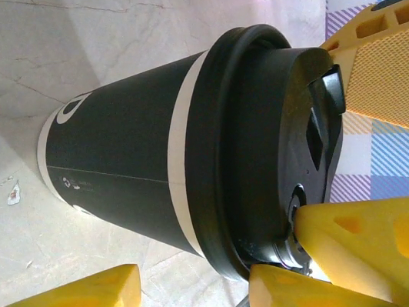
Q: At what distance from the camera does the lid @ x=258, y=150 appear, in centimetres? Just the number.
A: 7.6
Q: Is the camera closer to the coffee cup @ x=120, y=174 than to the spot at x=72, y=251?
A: yes
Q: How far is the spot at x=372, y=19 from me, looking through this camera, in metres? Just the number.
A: 0.119
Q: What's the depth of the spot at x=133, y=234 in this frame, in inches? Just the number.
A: 7.8
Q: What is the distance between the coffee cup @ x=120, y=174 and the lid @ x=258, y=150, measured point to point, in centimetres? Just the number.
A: 4.6
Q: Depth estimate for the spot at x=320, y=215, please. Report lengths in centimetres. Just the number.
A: 7.8
